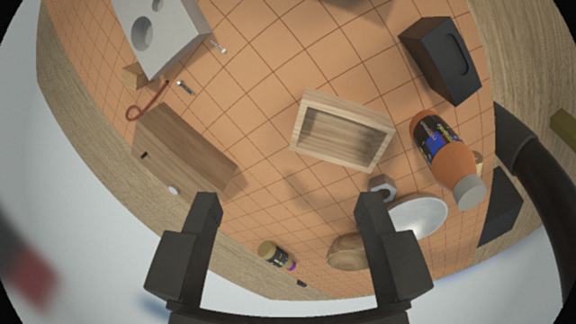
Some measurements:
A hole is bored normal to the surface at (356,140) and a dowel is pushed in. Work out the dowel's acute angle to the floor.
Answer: 90°
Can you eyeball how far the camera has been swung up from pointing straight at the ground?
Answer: 40°
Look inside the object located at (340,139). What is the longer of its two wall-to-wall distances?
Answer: 8.5 cm
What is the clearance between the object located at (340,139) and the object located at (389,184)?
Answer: 4.3 cm
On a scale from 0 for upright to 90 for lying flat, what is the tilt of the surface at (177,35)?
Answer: 90°
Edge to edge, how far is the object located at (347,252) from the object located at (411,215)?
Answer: 1.4 cm
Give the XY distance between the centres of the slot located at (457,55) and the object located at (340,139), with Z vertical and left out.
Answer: 14.0 cm
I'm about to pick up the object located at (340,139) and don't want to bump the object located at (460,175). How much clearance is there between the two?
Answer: 3.4 cm
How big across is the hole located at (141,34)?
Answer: 4.7 cm
